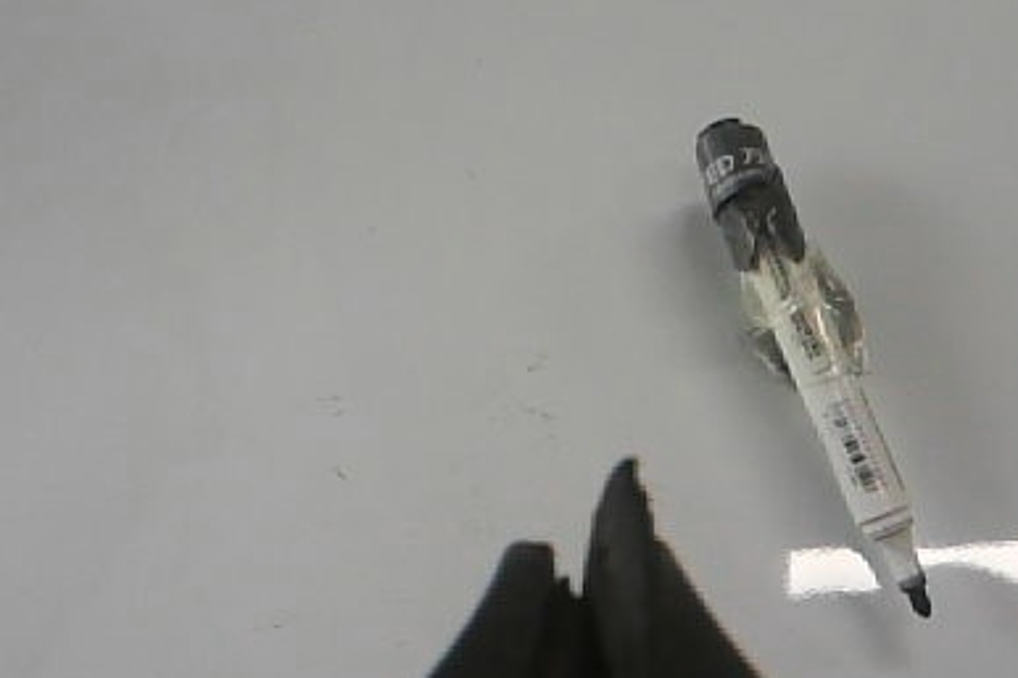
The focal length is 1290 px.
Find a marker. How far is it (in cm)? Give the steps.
Position in the image: (813, 360)
Edge pixels: (736, 119), (890, 582)
Size in pixels = sqrt((890 - 736)^2 + (582 - 119)^2) = 488 px
Physical size: about 12.7 cm
Distance from the camera = focal length * physical size / size in pixels = 1290 * 12.7 / 488 = 33.6 cm
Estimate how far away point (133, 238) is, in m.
0.377
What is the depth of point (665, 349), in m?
0.358
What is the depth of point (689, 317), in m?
0.360
